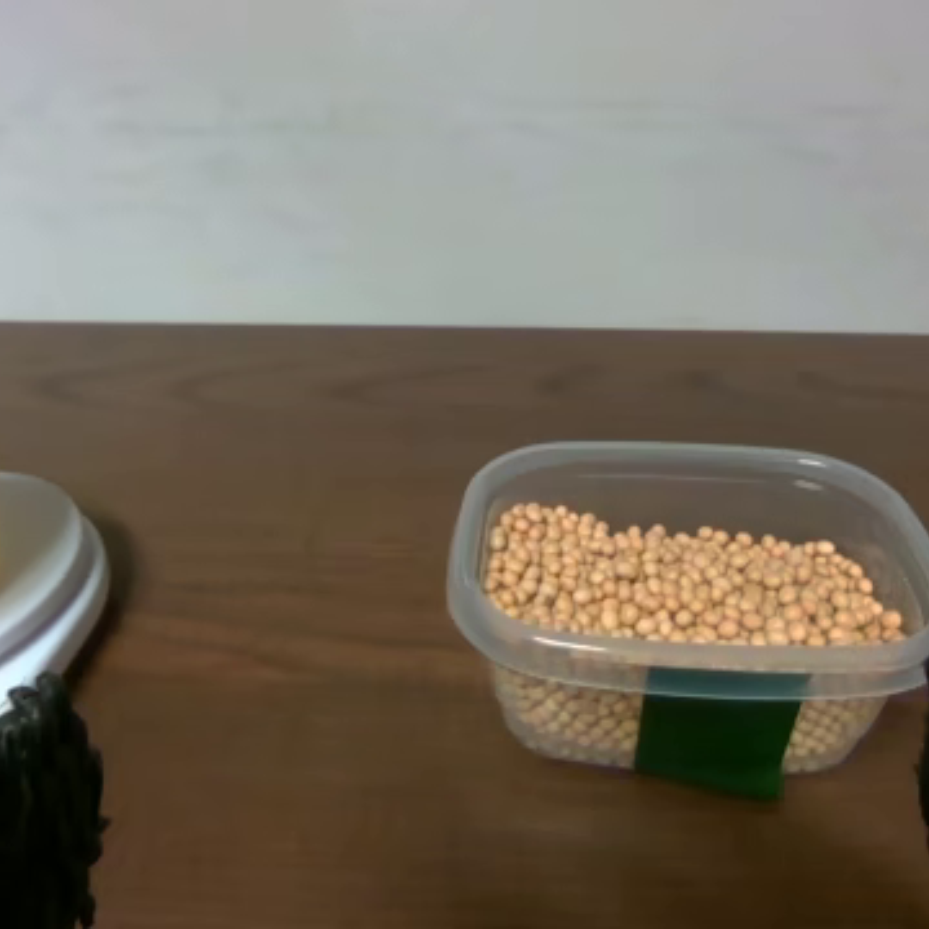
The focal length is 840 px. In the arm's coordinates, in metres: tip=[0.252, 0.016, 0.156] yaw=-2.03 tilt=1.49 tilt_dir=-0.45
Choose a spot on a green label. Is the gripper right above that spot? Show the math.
Green label: at (710, 739)
Where the gripper would land: below the picture
Offset right in the picture ≈ 0.068 m
Offset up in the picture ≈ 0.123 m
Picture right, in the arm's axes = (cos(yaw), sin(yaw)) = (cos(-2.03), sin(-2.03)) = (-0.443, -0.896)
Picture up, in the arm's axes = (-sin(yaw), cos(yaw)) = (0.896, -0.443)
Move = offset right × picture right + offset up × picture up = 0.068 × (-0.443, -0.896) + 0.123 × (0.896, -0.443) = (0.080, -0.115) m
New position = tip + move = (0.252, 0.016) + (0.080, -0.115) = (0.332, -0.099) m
Length of the move = √(0.080² + (-0.115)²) = 0.140 m
Lined up (within 0.02 m)? 0.140 ≥ 0.02, so no
